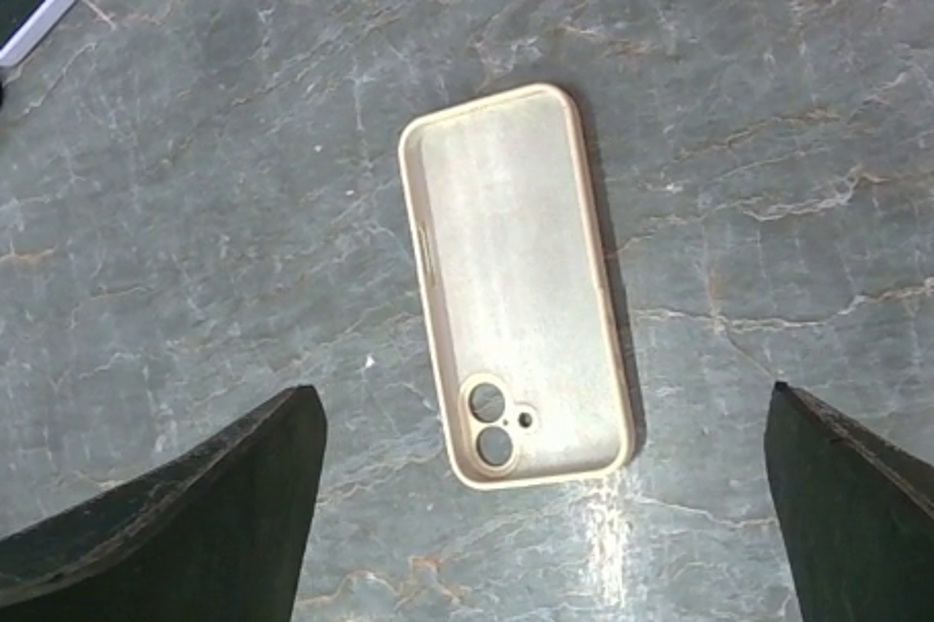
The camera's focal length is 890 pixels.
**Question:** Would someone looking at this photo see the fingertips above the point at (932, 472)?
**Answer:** yes

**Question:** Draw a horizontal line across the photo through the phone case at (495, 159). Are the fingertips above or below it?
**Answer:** below

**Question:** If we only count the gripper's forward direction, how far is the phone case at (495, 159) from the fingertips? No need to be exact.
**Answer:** about 189 mm

